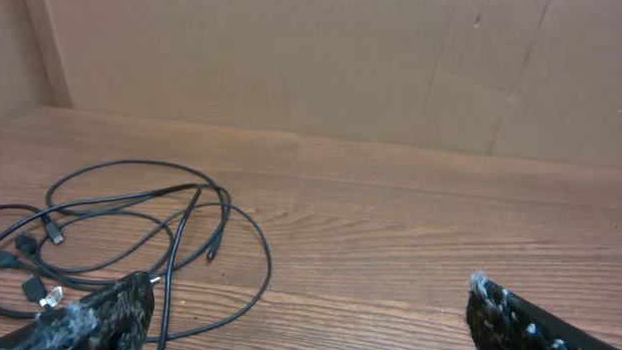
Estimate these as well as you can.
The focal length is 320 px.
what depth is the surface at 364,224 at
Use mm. ~395 mm
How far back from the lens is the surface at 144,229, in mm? ~353 mm
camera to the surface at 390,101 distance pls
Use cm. ~58.2 cm
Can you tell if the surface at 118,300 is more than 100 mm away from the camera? no
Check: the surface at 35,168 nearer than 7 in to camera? no
